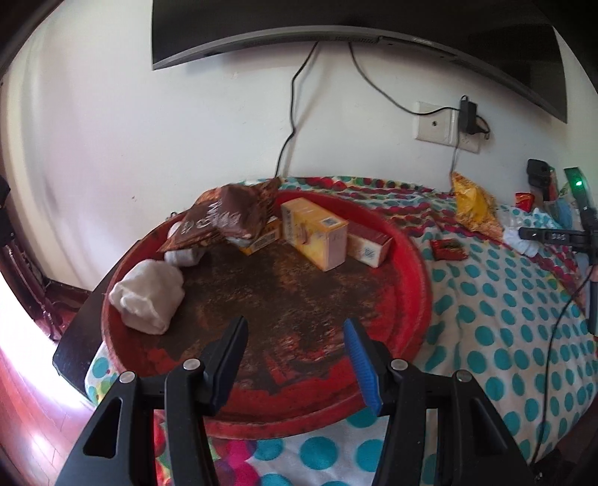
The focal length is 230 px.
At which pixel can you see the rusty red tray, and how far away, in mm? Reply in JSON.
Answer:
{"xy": [410, 262], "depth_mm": 208}

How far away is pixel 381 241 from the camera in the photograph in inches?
9.30

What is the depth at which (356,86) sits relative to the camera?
34.3cm

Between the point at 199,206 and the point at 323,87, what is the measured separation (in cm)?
33.9

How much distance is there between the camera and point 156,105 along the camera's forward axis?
1.259 ft

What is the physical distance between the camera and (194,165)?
0.477m

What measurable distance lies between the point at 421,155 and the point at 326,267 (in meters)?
0.369

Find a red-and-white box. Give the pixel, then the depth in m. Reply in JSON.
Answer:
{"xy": [368, 244], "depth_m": 0.240}

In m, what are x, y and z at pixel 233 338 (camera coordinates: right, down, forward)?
(-0.026, 0.034, 0.090)

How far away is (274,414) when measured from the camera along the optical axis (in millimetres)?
129

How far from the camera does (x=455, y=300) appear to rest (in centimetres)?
18.0

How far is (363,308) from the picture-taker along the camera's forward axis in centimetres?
20.3

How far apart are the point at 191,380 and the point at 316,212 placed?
214mm

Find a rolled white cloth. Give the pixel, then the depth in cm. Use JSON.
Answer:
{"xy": [148, 298], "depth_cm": 16.2}

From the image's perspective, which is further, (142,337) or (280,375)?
(142,337)

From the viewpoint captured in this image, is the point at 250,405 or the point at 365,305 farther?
the point at 365,305

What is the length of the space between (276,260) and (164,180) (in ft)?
1.472

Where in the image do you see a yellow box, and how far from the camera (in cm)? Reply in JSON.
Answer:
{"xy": [313, 231], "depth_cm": 23.4}

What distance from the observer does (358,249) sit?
0.251 m

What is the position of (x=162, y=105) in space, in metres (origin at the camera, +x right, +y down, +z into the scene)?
(-0.313, -0.359, 0.386)

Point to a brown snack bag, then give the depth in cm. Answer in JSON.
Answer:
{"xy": [224, 216], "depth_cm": 19.4}

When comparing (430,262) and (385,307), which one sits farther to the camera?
(430,262)
